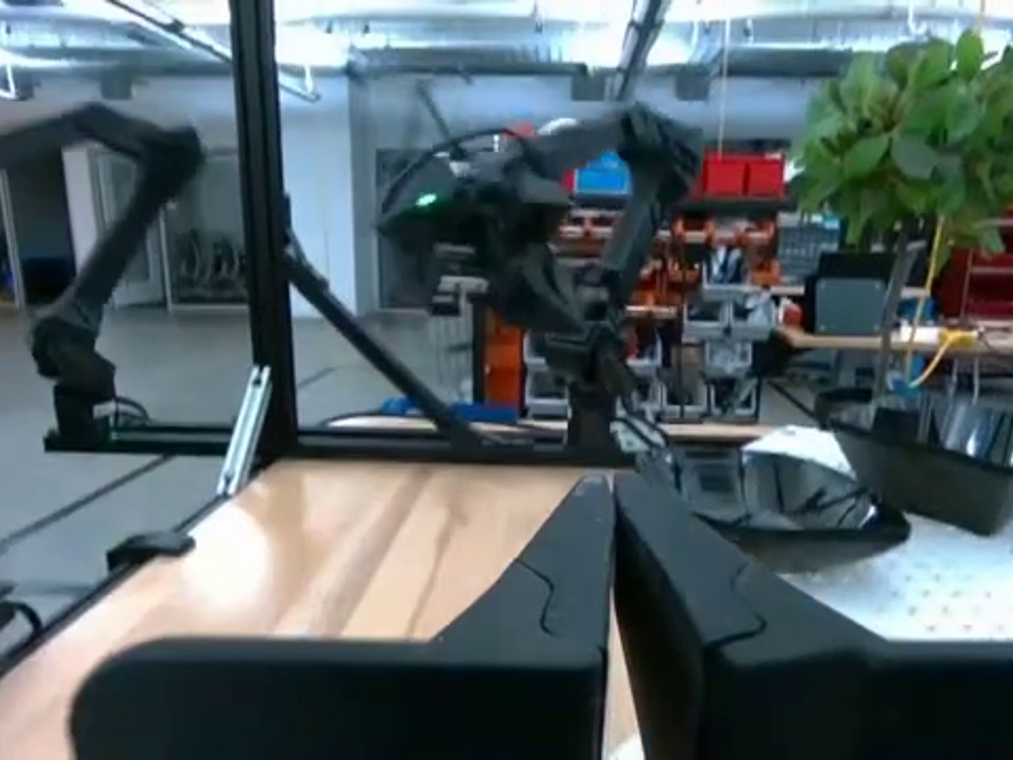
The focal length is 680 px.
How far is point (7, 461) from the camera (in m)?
3.166
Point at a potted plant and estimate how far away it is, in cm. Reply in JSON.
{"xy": [940, 115], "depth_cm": 52.2}
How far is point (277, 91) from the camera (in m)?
0.727
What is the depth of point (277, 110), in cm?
72.7
